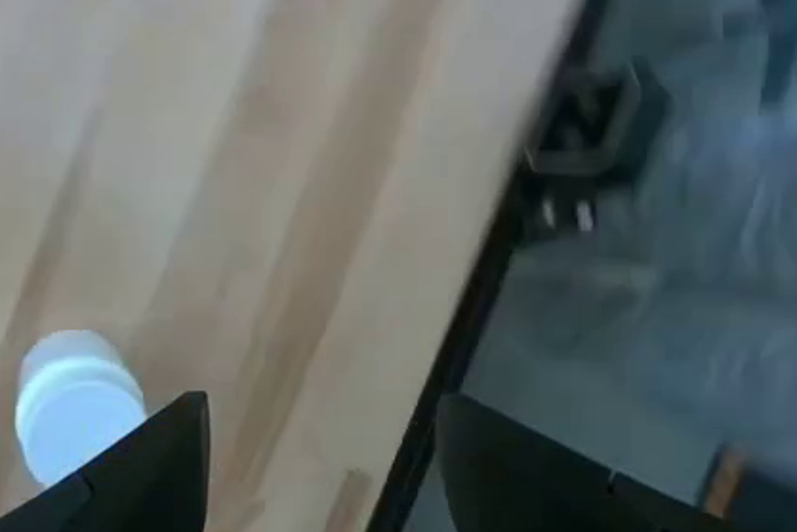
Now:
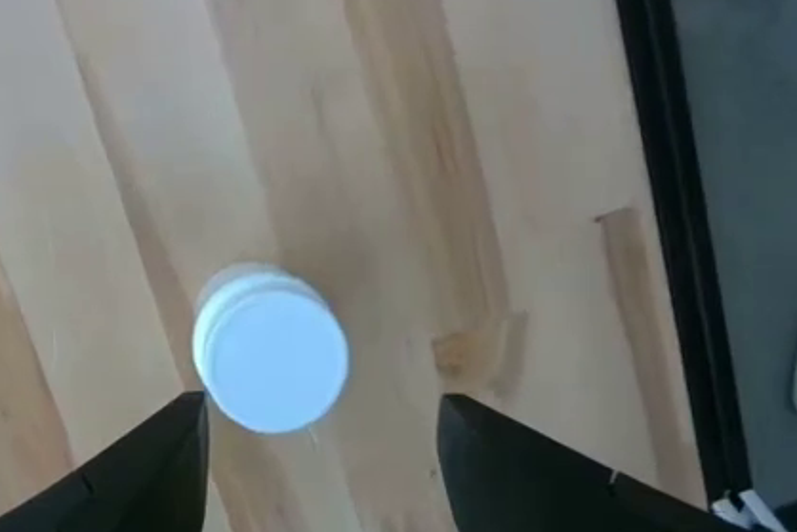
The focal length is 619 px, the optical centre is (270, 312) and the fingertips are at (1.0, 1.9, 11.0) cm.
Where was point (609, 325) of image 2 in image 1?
out of view
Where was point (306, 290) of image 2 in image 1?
[139, 400]
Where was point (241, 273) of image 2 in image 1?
[92, 349]
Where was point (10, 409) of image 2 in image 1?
out of view
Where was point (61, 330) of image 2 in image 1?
out of view
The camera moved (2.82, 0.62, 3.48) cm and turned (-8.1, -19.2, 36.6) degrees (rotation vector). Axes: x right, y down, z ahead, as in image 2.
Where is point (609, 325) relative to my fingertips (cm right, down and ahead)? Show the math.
Match in image 1: out of view, so can't triangulate
Depth ≈ 23.6 cm
Right of the camera = (x - centre x) * depth / focal length = (609 - 270) * 23.6 / 619 = 12.9 cm
Down from the camera = (y - centre y) * depth / focal length = (325 - 312) * 23.6 / 619 = 0.5 cm
From the fingertips = (right, down, depth) - fingertips = (12.9, 0.5, 23.6) - (1.0, 1.9, 11.0) = (11.9, -1.4, 12.6) cm
Is that point where the fingertips would close? no
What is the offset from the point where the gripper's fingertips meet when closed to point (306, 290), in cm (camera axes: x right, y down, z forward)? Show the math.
Match in image 1: (139, 400)
Lens distortion: small
With the camera's turn undone = (139, 400) rotated by (8.1, 19.2, -36.6) degrees = (386, 312)
Disparity in x = 386 - 306 = 80 px
Pixels from centre = 386 - 270 = 116 px
Depth = (focal length * move right - pixels from centre * move ahead) / disparity = (619 * 2.82 - 116 * 3.48) / 80 = (1745.58 - 403.68) / 80 = 1341.9 / 80 = 16.8 cm
Right of the camera = (x - centre x) * depth / focal length = (306 - 270) * 16.8 / 619 = 1.0 cm
Down from the camera = (y - centre y) * depth / focal length = (290 - 312) * 16.8 / 619 = -0.6 cm
From the fingertips = (right, down, depth) - fingertips = (1.0, -0.6, 16.8) - (1.0, 1.9, 11.0) = (0.0, -2.5, 5.8) cm
Is that point where the fingertips would close? no
